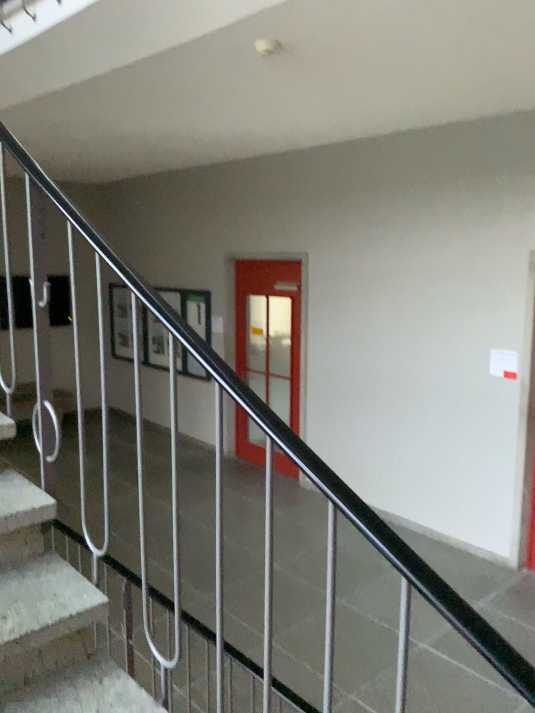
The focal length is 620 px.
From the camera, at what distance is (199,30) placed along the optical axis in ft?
9.08

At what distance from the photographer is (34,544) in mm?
1797

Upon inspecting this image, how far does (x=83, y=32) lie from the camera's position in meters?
3.11

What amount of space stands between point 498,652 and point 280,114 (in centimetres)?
411

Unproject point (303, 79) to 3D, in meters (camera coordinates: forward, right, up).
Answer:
(3.48, 0.21, 1.57)

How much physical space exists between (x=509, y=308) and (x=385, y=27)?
2541 mm

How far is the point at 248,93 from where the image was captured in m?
3.77

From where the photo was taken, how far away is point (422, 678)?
356cm

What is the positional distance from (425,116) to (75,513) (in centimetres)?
398

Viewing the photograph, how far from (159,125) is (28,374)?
10.6 feet

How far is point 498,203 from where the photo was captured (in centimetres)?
464

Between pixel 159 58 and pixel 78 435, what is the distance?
2245 millimetres

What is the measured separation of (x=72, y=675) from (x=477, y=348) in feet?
13.3

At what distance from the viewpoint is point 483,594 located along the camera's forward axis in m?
4.76

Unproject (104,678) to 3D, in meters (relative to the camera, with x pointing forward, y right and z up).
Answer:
(1.50, -0.39, -0.78)

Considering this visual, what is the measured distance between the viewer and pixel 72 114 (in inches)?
168

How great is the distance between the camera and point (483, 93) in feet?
12.6

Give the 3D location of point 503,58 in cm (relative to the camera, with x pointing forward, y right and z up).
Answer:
(314, 121, 152)
